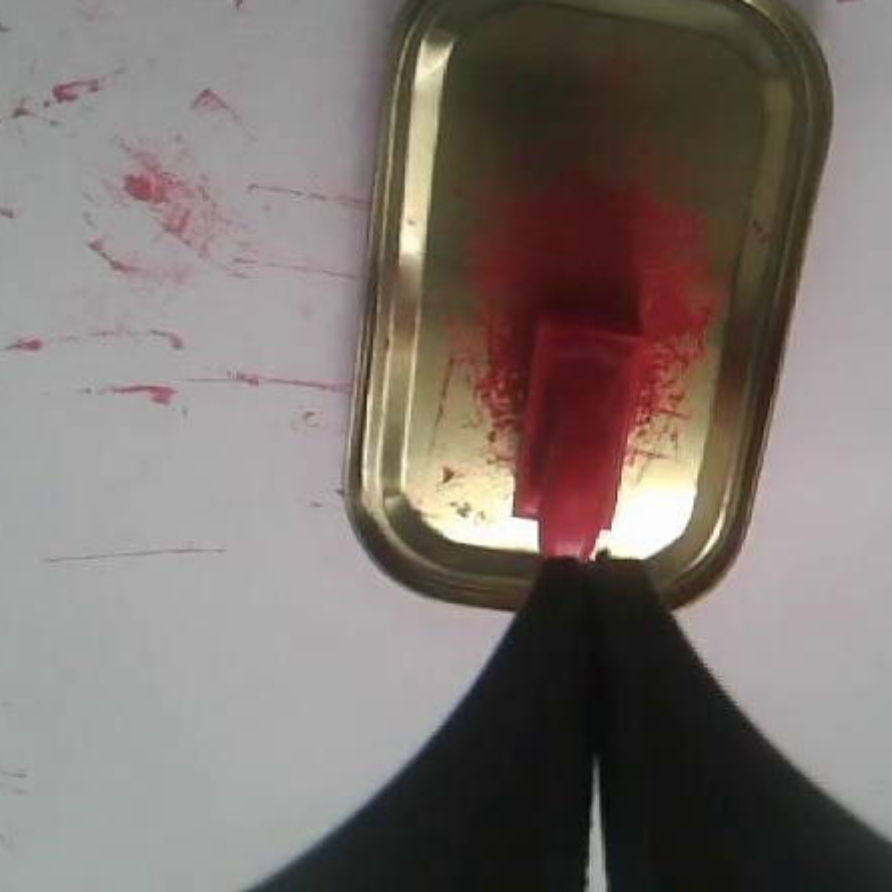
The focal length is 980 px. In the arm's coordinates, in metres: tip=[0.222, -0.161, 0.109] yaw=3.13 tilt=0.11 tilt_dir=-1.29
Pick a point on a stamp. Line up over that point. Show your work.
Stamp: pixel (580, 431)
Going straight down, the gripper lands at: (596, 437)
Error right in the picture ≈ -0.003 m
Error up in the picture ≈ 0.001 m
Picture right, in the arm's axes = (cos(yaw), sin(yaw)) = (cos(3.13), sin(3.13)) = (-1.000, 0.012)
Picture up, in the arm's axes = (-sin(yaw), cos(yaw)) = (-0.012, -1.000)
Move = error right × picture right + error up × picture up = -0.003 × (-1.000, 0.012) + 0.001 × (-0.012, -1.000) = (0.003, -0.001) m
Target = tip + move = (0.222, -0.161) + (0.003, -0.001) = (0.225, -0.162) m
Length of the move = √(0.003² + (-0.001)²) = 0.003 m
Lined up before the move (within 0.02 m)? 0.003 < 0.02, so yes
